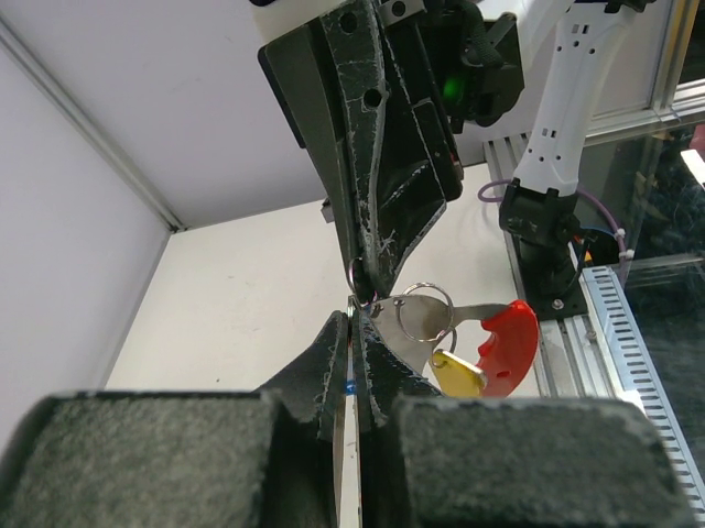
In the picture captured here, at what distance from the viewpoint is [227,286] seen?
0.811 metres

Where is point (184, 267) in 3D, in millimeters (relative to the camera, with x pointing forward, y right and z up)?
(893, -349, 1)

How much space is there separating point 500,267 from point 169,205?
2.475ft

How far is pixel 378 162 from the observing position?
17.1 cm

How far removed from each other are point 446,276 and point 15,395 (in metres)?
0.675

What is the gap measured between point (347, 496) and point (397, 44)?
0.184 m

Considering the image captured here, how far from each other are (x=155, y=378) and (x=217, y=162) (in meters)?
0.440

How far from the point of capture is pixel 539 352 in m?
0.543

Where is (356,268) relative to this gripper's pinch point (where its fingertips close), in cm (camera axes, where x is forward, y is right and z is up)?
(1.3, 0.1, 1.8)

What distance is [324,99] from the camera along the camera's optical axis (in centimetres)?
18.3

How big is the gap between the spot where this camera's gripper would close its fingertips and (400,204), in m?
0.070

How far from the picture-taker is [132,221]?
0.923m

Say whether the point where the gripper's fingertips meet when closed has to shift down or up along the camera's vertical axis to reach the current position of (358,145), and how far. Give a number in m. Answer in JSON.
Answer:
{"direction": "up", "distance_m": 0.067}

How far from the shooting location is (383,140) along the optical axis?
0.198 metres

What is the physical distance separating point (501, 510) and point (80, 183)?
0.965 m

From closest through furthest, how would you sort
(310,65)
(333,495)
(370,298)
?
1. (333,495)
2. (370,298)
3. (310,65)

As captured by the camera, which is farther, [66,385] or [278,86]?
[66,385]

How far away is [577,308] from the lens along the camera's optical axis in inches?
21.92

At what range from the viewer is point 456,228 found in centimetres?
71.3

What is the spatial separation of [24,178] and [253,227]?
1.295ft

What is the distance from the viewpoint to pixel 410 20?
19.1 cm

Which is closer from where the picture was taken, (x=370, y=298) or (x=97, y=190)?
(x=370, y=298)

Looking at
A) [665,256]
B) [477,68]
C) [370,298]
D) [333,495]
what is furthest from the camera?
[665,256]

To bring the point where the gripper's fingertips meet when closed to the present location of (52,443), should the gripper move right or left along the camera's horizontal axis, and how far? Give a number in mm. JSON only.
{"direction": "left", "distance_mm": 23}

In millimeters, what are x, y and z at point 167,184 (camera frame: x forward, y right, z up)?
(947, -407, 186)

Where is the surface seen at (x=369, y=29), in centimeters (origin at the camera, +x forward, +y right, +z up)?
(17.5, 0.7, 9.8)

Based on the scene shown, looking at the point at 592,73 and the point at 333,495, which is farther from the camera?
the point at 592,73
